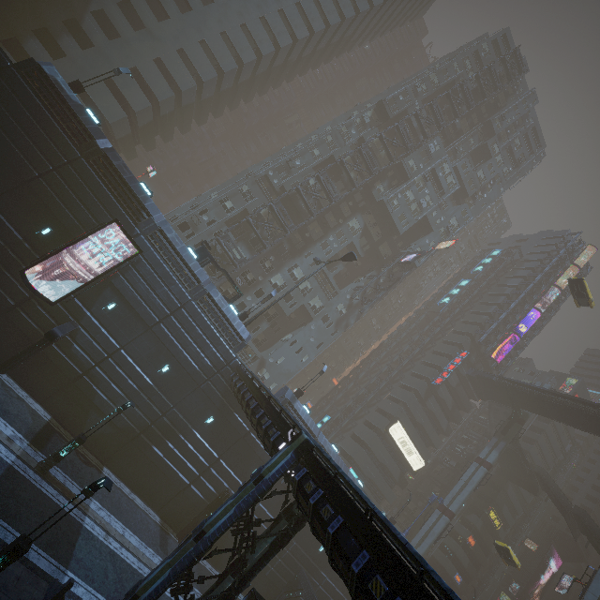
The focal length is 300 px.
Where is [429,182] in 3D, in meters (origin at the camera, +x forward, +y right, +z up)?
(47.12, 20.40, 18.48)

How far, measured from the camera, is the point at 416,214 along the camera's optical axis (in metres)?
46.6

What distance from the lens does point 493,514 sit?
55219 mm

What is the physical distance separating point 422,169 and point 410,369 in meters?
33.7

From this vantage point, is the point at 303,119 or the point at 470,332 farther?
the point at 303,119

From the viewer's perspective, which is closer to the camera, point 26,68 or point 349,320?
point 26,68

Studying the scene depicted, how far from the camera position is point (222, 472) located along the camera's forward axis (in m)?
25.2

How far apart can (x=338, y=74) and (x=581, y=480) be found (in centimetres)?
11862

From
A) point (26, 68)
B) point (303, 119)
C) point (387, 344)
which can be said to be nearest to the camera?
point (26, 68)

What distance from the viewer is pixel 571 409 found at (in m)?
39.1

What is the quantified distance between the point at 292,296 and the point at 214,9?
3612cm

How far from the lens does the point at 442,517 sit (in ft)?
135

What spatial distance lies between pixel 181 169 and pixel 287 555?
68.8 metres

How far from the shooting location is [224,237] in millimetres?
35562

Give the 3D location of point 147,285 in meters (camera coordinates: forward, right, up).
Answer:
(22.38, -11.36, 1.08)

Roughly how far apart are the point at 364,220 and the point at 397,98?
62.5ft

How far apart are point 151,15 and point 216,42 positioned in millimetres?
7048

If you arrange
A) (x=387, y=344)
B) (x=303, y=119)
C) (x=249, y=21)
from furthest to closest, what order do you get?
1. (x=303, y=119)
2. (x=387, y=344)
3. (x=249, y=21)

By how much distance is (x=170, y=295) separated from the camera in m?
22.8

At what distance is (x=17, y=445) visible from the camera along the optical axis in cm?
1623

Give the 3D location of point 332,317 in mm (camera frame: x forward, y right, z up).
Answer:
(44969, 4848, -2600)

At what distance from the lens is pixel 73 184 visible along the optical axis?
20.1 m
